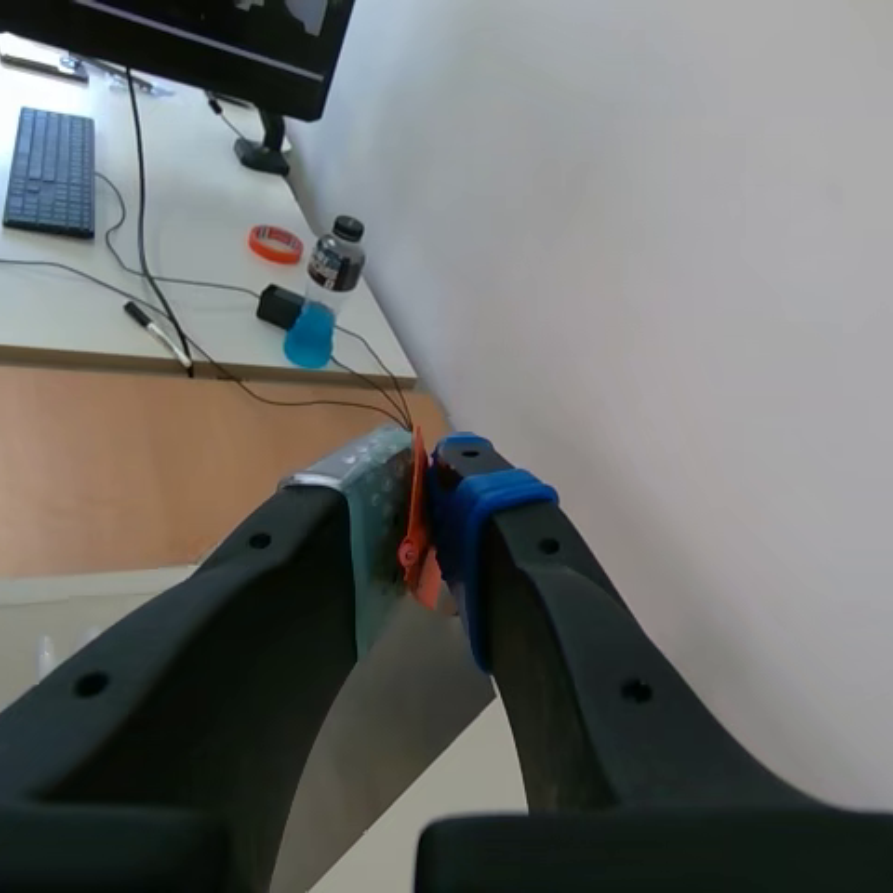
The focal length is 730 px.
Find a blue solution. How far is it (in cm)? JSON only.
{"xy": [309, 339], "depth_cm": 103.4}
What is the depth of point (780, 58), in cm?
66.8
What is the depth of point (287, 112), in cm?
127.6
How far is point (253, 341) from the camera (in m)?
1.03
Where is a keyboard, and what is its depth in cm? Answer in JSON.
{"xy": [49, 194], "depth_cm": 106.7}
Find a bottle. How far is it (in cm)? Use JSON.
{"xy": [339, 259], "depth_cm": 94.7}
